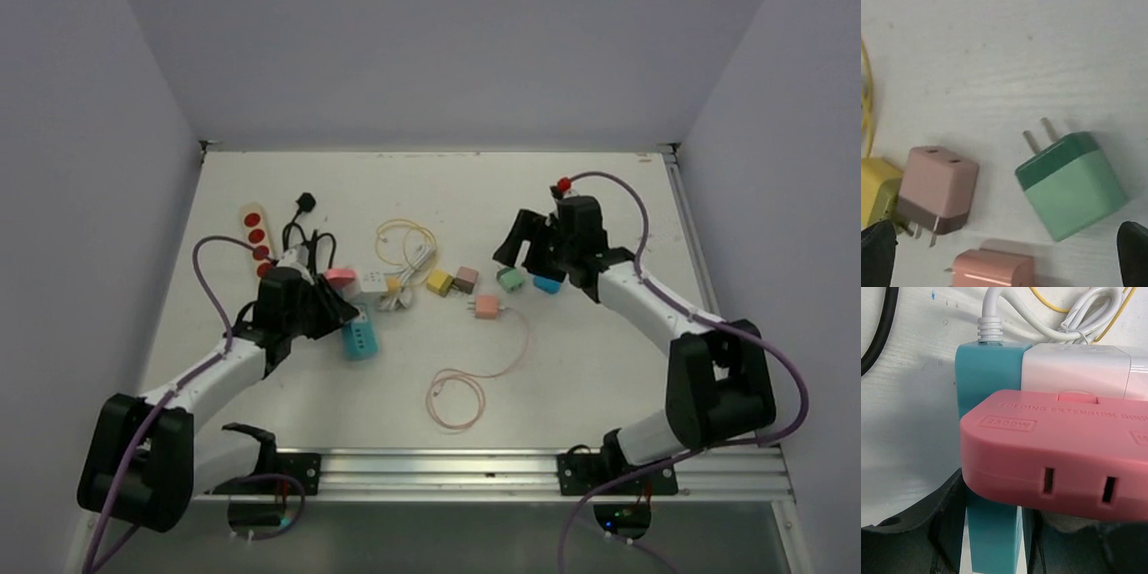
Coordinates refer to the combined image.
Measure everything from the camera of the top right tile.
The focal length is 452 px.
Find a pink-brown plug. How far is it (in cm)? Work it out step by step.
Position in the image: (939, 189)
Edge pixels: (927, 229), (947, 148)
Span in the image = sqrt((947 - 927)^2 + (229 - 148)^2) = 83 px
Actual span ≈ 5.2 cm
Depth = focal length * actual span / span in the image = 452 * 5.2 / 83 = 28.3 cm
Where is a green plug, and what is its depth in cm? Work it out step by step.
Position in the image: (1075, 183)
Edge pixels: (1026, 194), (1102, 152)
Span in the image = sqrt((1102 - 1026)^2 + (194 - 152)^2) = 87 px
Actual span ≈ 4.4 cm
Depth = focal length * actual span / span in the image = 452 * 4.4 / 87 = 22.9 cm
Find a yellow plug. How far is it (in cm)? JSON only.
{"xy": [871, 189], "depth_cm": 29.4}
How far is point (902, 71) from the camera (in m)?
0.303
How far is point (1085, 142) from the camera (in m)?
0.224
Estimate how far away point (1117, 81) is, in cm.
23.0
